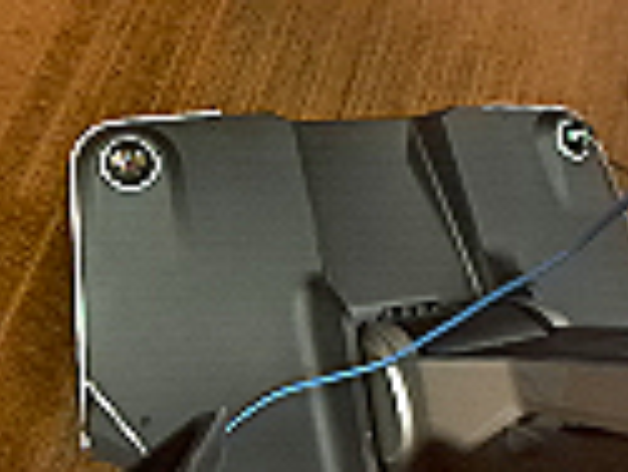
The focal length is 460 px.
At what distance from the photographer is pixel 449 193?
551mm

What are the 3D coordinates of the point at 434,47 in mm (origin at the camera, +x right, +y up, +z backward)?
(238, 375, -923)

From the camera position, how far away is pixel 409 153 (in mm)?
554

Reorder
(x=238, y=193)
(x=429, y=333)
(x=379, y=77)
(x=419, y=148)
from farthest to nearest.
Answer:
(x=379, y=77) → (x=419, y=148) → (x=238, y=193) → (x=429, y=333)

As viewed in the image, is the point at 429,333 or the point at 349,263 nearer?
the point at 429,333

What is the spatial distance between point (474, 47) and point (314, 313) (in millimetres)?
764

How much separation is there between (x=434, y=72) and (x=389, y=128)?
43.2cm

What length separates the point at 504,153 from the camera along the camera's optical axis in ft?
1.862

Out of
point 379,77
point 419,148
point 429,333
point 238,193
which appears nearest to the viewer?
point 429,333

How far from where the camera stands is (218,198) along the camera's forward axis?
45.0 cm

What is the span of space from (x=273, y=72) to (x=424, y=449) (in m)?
0.665

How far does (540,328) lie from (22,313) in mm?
657

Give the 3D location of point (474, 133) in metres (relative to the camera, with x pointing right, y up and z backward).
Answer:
(0.192, 0.124, -0.562)

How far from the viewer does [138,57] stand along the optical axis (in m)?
0.733

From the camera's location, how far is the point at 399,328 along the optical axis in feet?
1.288

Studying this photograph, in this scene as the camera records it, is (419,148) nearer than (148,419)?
No

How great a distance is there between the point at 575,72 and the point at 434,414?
0.957m

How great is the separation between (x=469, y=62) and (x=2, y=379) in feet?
3.243

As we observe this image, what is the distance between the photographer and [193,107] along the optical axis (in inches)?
29.82

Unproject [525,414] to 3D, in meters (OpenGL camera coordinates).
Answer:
(0.123, -0.105, -0.275)

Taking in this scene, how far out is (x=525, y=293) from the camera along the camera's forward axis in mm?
507

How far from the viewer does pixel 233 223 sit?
44.7cm
